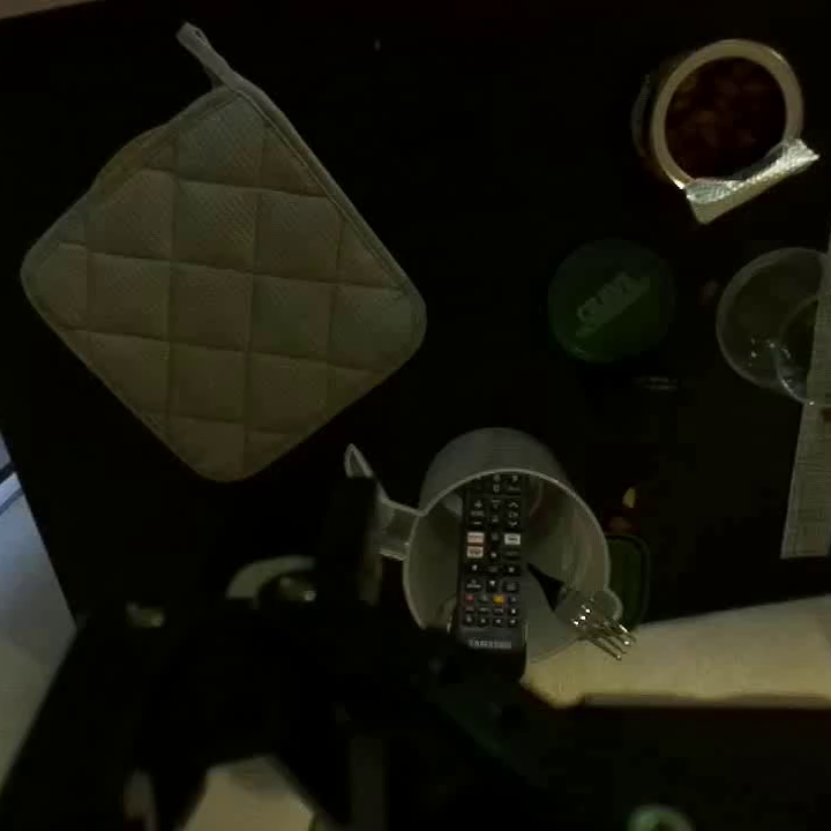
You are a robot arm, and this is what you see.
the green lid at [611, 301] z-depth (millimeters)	577
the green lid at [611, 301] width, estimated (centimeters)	8.8
